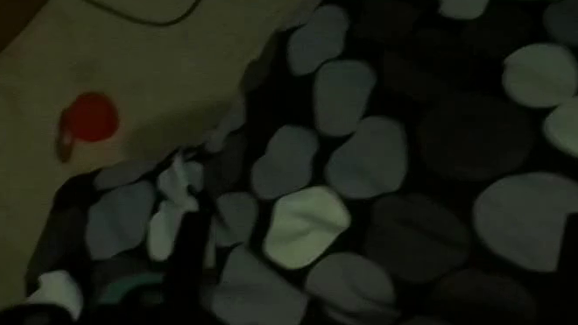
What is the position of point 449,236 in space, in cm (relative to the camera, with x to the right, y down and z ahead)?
(12.6, 5.9, 51.2)

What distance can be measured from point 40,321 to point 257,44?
127.3 cm

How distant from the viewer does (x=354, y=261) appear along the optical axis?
1.811 feet

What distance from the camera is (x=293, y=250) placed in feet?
1.922

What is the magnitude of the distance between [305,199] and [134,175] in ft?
1.132

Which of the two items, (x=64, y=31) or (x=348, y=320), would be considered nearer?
(x=348, y=320)

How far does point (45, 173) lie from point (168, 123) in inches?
17.00

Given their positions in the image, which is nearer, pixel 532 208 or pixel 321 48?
pixel 532 208

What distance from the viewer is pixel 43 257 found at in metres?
0.812

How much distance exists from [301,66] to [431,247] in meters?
0.246

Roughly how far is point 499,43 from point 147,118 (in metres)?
1.105

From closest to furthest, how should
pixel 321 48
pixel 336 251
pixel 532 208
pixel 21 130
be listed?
pixel 532 208, pixel 336 251, pixel 321 48, pixel 21 130

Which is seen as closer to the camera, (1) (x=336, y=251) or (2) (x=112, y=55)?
(1) (x=336, y=251)

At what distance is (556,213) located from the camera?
47.7 centimetres

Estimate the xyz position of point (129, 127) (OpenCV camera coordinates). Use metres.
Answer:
(-0.387, -0.085, 1.538)

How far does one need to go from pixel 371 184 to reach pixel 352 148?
41 mm

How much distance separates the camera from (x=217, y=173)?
0.729 meters

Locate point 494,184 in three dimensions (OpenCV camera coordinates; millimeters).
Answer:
(155, 17, 494)

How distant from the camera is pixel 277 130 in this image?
0.665m

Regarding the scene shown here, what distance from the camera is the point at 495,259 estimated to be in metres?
0.498

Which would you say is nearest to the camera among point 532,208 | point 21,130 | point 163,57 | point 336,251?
point 532,208

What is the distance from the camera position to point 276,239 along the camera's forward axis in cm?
60.2

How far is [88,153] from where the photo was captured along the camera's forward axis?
160.7 cm
